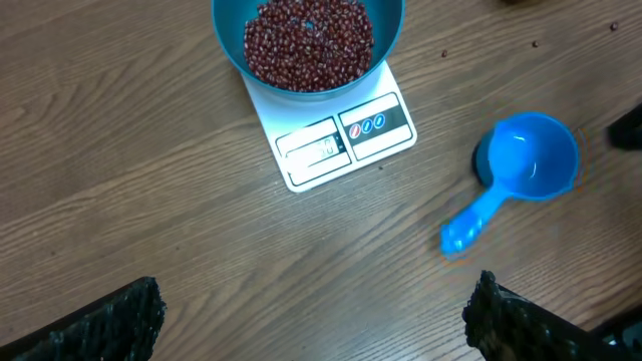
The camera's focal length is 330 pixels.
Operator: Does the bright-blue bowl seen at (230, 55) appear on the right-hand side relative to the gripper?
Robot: nope
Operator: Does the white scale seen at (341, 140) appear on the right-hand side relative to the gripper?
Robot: yep
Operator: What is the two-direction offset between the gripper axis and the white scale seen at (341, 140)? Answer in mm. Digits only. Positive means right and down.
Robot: [21, 44]
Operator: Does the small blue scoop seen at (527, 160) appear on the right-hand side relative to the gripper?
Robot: yep
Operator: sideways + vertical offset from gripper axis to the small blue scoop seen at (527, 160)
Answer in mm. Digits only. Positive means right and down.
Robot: [229, 66]
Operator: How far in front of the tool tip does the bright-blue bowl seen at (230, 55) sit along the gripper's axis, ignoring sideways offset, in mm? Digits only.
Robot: 222
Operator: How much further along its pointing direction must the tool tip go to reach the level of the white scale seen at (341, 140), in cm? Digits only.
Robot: 26.6
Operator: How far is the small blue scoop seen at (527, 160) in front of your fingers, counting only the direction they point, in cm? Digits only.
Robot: 26.5
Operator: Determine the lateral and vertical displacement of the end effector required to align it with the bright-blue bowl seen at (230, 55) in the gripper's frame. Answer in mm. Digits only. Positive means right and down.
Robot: [-77, -47]
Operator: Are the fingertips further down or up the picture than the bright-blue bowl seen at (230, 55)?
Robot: down
